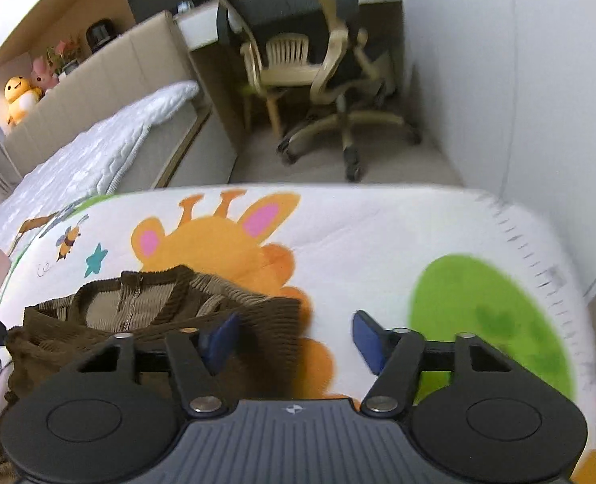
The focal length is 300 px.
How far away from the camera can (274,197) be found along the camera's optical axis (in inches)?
10.65

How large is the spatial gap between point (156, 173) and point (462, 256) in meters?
0.865

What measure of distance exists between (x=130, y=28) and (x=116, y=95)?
2.072ft

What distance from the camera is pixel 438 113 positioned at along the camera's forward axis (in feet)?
3.327

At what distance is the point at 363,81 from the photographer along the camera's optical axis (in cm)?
89.5

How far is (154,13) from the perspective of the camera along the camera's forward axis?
3.574 feet

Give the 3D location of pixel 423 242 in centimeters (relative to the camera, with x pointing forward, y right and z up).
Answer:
(20.1, 9.0, 0.0)

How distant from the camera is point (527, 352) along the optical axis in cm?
13.7

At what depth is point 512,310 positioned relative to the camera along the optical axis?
157mm

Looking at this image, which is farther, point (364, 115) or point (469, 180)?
point (364, 115)

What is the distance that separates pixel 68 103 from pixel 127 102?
1.297 ft

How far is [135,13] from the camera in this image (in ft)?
3.561

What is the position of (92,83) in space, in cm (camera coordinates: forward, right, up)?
(102.1, -97.1, 76.2)

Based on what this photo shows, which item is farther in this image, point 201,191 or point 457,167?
point 457,167

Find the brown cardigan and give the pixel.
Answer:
[162,320]

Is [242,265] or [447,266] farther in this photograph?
[242,265]

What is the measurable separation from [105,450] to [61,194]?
2.757ft

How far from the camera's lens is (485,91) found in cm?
59.8
